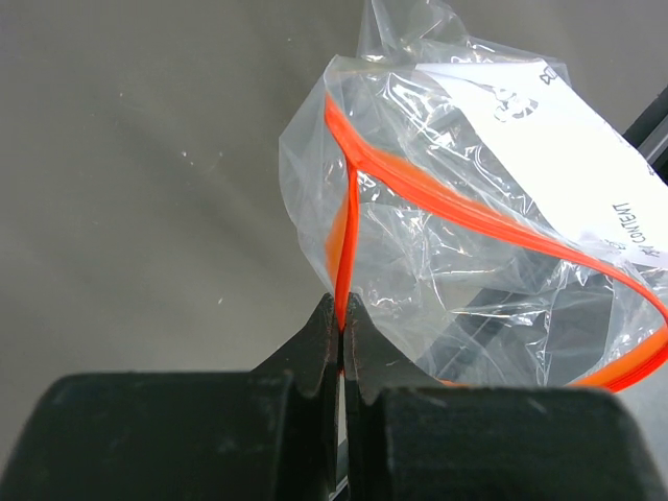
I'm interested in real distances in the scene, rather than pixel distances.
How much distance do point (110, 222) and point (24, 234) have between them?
0.135ft

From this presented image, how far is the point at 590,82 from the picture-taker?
0.365 metres

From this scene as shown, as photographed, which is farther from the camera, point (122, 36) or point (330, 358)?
point (122, 36)

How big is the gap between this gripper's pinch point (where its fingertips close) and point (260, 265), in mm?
127

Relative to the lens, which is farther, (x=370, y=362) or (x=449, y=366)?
(x=449, y=366)

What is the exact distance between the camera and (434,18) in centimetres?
29.3

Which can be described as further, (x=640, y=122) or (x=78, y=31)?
(x=640, y=122)

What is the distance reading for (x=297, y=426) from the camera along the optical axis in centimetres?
4.3

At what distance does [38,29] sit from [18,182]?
3.11 inches

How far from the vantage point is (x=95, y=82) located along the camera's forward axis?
0.220 metres

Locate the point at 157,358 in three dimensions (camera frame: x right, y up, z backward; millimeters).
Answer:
(-111, -65, -246)

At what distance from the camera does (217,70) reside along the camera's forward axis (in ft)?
0.799

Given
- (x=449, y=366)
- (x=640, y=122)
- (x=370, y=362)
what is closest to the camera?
(x=370, y=362)

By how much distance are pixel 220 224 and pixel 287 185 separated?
0.161 feet

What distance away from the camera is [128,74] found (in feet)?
0.741

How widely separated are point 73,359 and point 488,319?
0.963 ft

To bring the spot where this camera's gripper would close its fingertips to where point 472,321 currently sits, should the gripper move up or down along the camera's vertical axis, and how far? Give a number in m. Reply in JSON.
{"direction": "down", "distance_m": 0.038}

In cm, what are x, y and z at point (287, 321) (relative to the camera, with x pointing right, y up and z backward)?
(-3.5, -4.8, -27.6)

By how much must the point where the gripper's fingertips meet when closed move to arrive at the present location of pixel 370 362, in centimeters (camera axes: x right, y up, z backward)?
(0.6, -0.5, 6.2)

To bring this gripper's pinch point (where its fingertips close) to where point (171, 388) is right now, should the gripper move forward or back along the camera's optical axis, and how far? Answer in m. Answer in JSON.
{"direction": "back", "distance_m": 0.115}

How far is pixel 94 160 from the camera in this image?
0.223m

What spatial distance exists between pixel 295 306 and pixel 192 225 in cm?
8.5

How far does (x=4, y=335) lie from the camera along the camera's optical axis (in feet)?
0.706

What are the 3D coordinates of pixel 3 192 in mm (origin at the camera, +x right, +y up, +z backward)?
(-174, 30, -209)

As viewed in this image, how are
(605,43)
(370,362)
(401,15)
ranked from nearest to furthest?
1. (370,362)
2. (401,15)
3. (605,43)

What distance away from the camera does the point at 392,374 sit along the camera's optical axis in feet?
0.266

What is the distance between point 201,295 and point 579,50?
0.376 metres
